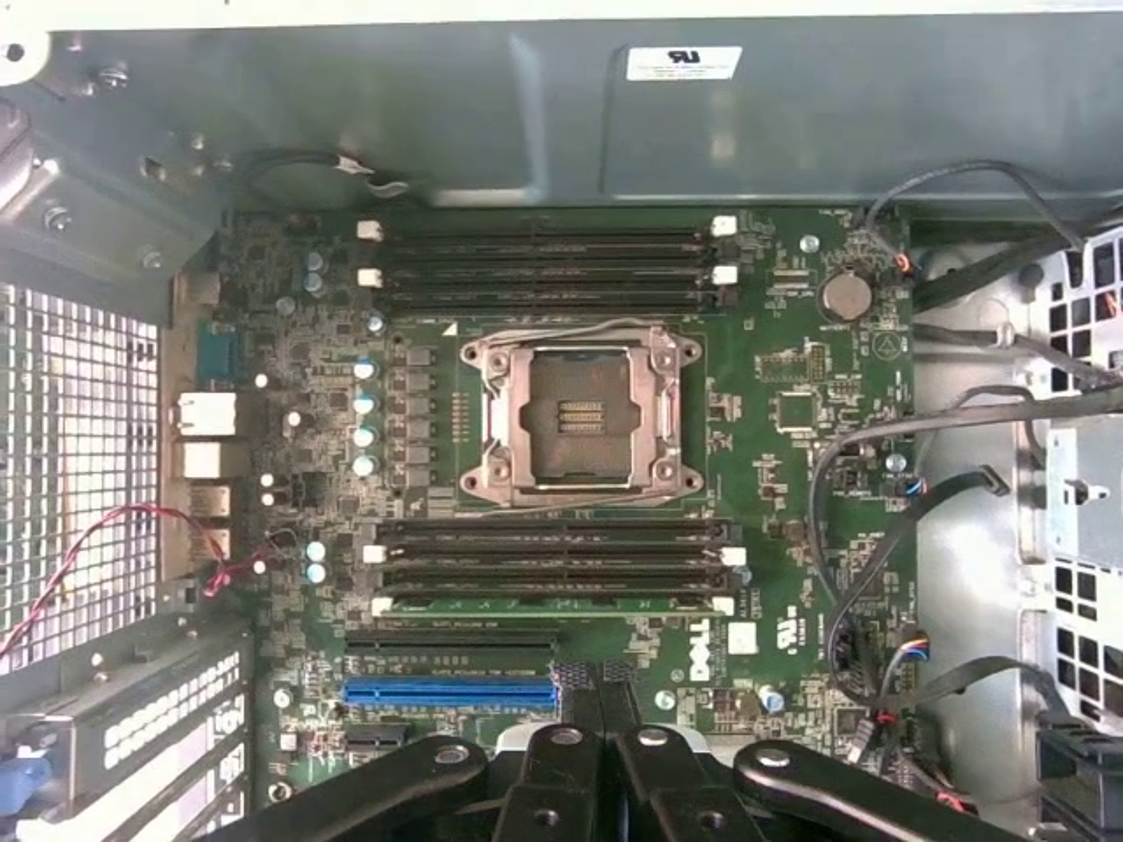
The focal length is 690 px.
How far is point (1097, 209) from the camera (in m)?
0.294
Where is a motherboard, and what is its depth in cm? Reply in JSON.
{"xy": [539, 430], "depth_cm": 29.7}
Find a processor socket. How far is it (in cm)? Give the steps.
Position in the image: (579, 402)
Opposite edges: (482, 417), (679, 415)
Size in pixels = √((679 − 482)² + (417 − 415)²) = 197 px
Physical size ≈ 8.4 cm
Depth = focal length × physical size ÷ size in pixels = 690 × 8.4 ÷ 197 = 29.4 cm
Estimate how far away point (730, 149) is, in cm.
24.9
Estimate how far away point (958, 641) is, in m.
0.312
